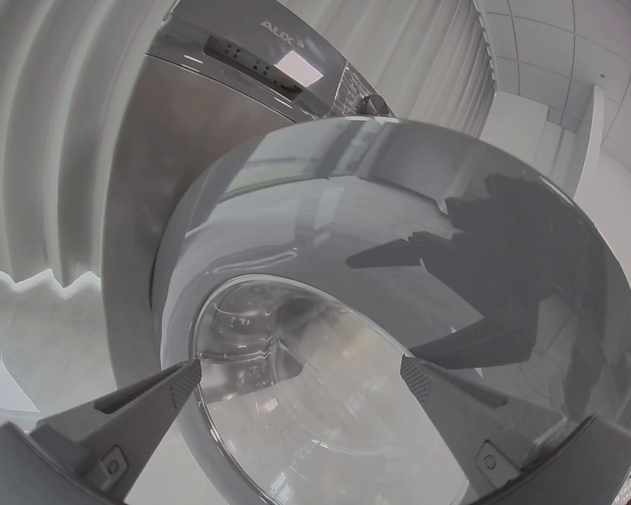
What's the distance to the surface at [332, 97] from the camera position?

24.1 centimetres

The surface at [301, 74] is how far from the camera?

20.1 centimetres

the camera and the surface at [124, 381] less than 20 centimetres apart? Reply YES or NO.

NO

depth of the surface at [445, 103]

128.4 centimetres

